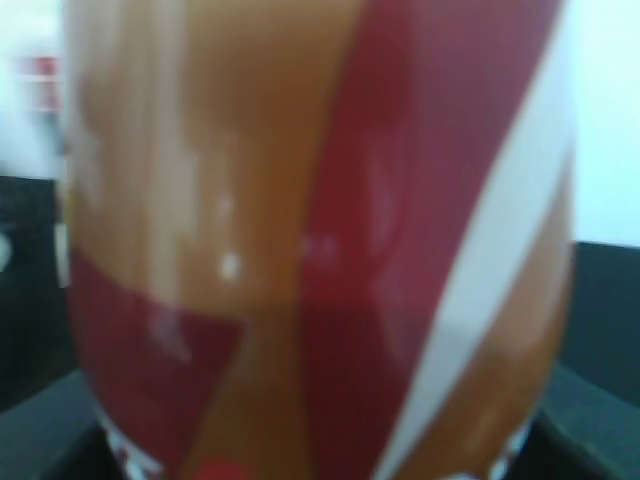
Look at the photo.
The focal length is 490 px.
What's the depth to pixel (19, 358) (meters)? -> 0.300m
